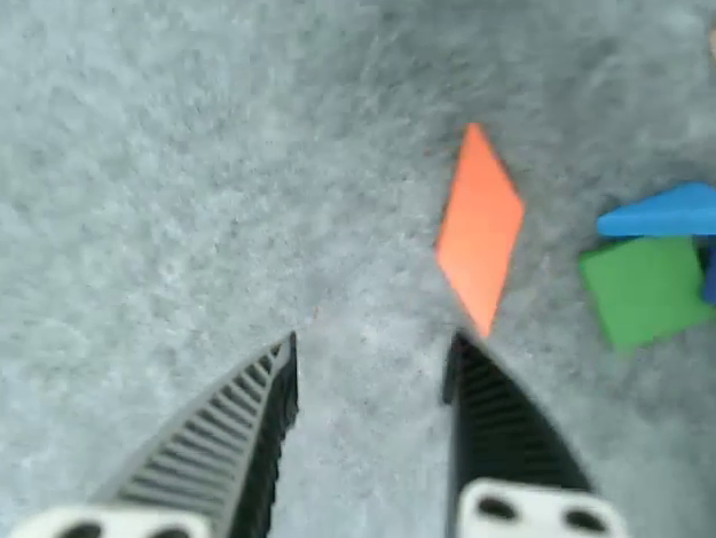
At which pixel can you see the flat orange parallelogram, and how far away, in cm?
(480,229), 18.5 cm

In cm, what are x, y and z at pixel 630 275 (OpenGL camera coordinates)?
(9.1, -0.2, -17.5)

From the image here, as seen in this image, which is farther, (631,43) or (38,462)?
(38,462)

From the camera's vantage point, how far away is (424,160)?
18.2 centimetres

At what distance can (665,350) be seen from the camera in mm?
188

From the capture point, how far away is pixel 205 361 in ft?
0.692

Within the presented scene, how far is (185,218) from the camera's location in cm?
19.8

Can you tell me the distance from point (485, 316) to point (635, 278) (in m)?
0.051

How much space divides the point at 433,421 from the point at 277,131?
0.126 meters

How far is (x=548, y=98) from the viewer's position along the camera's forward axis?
0.569 feet

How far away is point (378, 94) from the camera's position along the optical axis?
0.590 feet

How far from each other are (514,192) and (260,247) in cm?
9.5

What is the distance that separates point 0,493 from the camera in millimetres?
241

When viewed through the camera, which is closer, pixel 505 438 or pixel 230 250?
pixel 505 438

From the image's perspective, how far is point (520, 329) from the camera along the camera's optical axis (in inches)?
7.58

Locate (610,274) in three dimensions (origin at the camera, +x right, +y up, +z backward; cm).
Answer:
(8.5, -0.2, -17.5)

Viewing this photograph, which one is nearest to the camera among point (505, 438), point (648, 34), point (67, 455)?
point (505, 438)

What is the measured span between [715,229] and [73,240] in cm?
22.4
